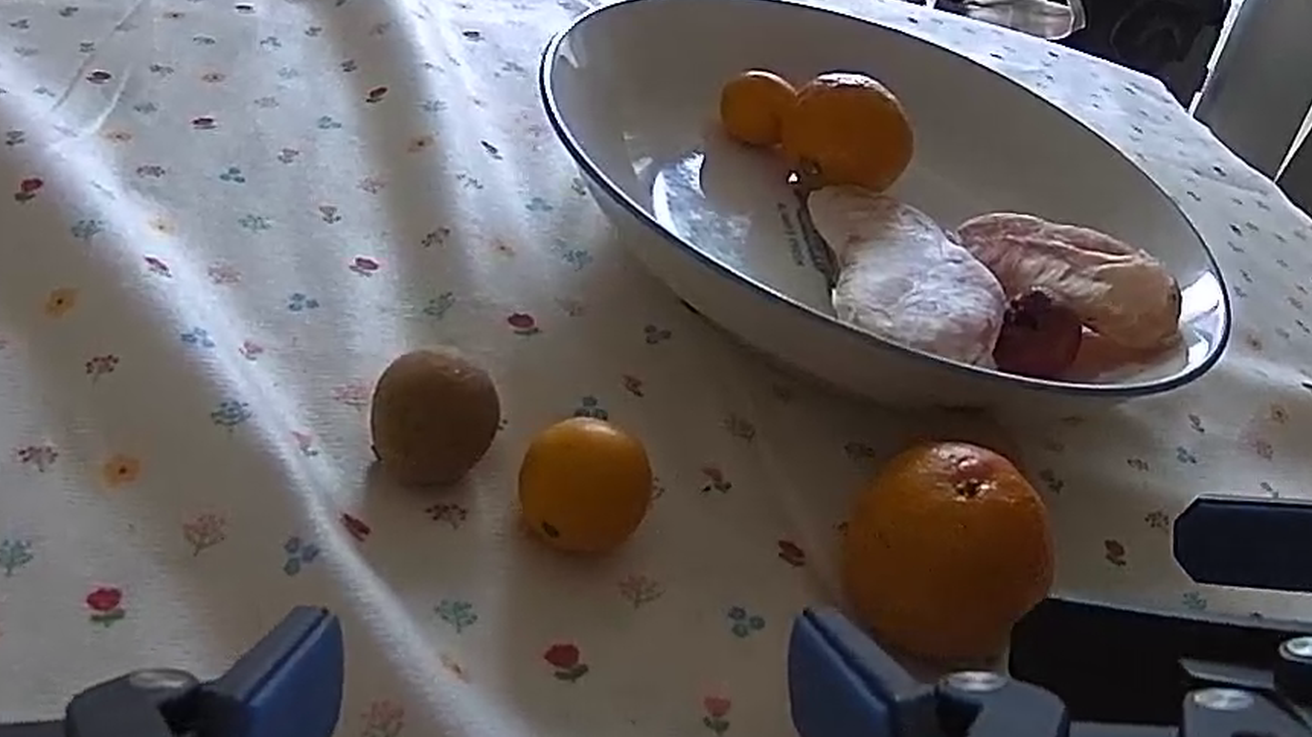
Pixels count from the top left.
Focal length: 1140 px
Of the large orange near (841, 124) and the small orange near (587, 474), which object has the smaller physical size? the small orange
Destination is the small orange near (587, 474). Moving the large orange near (841, 124) there: closer to the camera or farther from the camera? closer
Relative to the kiwi near (435, 405), where is the large orange near (841, 124) along the camera's left/right, up/down and forward/back axes? Report lengths in centimetres. right 10.4 centimeters; up 7.7 centimeters; forward 10.4 centimeters
In the picture, would the small orange near (587, 474) be moved right or left to get to the large orange near (841, 124)? right
To get to the small orange near (587, 474), what vertical direction in the photo does the large orange near (841, 124) need to move in? down
Quick check: is the kiwi less than 1.2 centimeters wide? no
